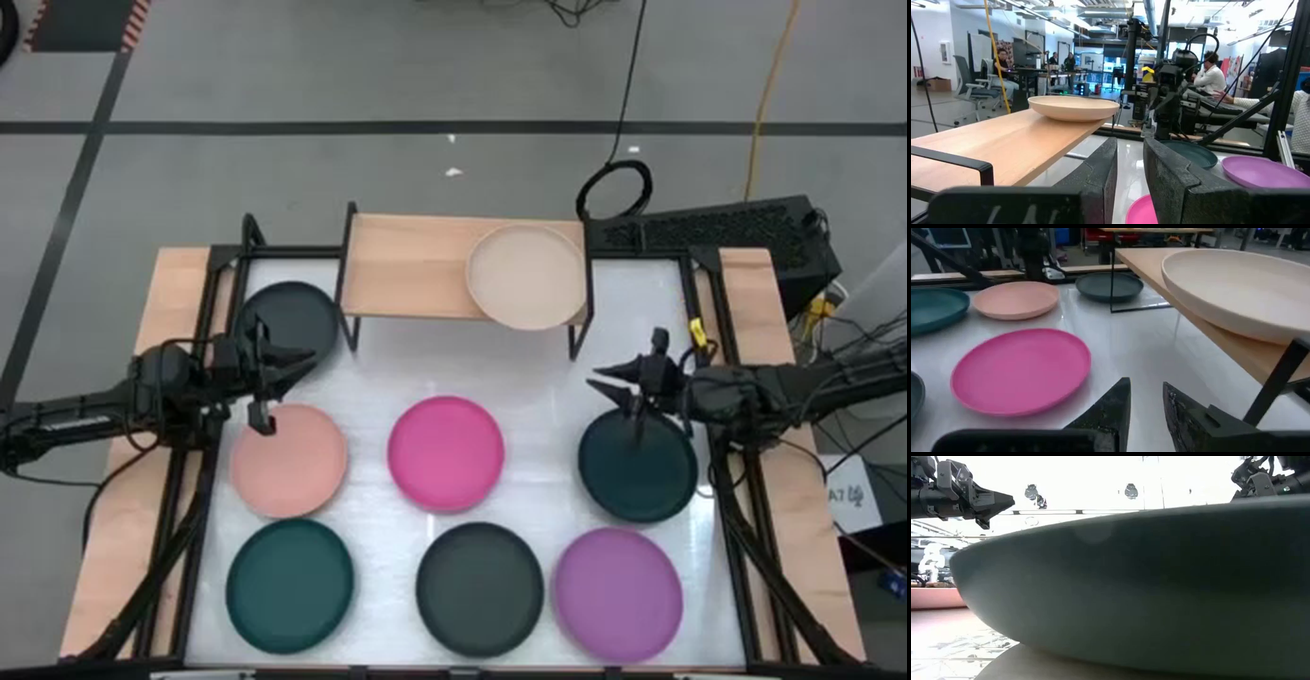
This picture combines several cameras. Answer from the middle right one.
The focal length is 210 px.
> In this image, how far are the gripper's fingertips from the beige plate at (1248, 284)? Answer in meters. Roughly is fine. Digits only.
0.25
